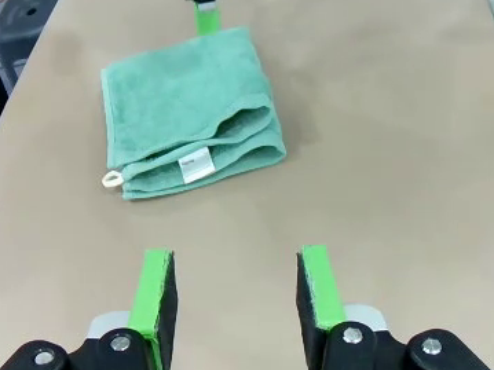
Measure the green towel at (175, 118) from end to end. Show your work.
Physical span ≈ 17.0 cm
Edge pixels: (108, 139), (270, 90)
Span in the image = √((270 − 108)² + (139 − 90)²) = 169 px
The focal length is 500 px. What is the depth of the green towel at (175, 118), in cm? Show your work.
Distance = focal length × physical span / span in the image = 500 × 17.0 / 169 = 50.3 cm
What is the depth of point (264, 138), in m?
0.47
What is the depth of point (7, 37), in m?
1.44
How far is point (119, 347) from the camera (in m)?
0.10
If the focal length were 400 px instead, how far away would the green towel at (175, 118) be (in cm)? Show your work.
Distance = focal length × physical span / span in the image = 400 × 17.0 / 169 = 40.2 cm
